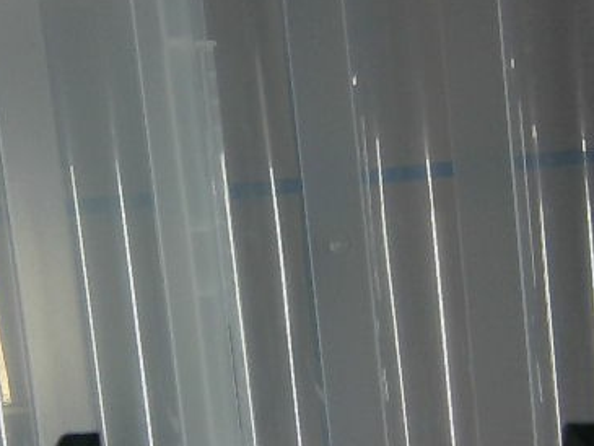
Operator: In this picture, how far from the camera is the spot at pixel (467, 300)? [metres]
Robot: The spot at pixel (467, 300) has a depth from the camera of 0.323 metres.
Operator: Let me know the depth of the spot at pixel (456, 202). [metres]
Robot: The spot at pixel (456, 202) sits 0.316 metres from the camera.
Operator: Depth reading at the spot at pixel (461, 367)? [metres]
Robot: The spot at pixel (461, 367) lies at roughly 0.328 metres from the camera.
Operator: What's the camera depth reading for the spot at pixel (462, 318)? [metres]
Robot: The spot at pixel (462, 318) is at a depth of 0.325 metres.
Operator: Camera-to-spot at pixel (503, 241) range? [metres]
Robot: The spot at pixel (503, 241) lies at roughly 0.319 metres from the camera.
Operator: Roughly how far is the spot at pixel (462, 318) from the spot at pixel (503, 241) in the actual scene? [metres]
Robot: The distance of the spot at pixel (462, 318) from the spot at pixel (503, 241) is about 0.036 metres.
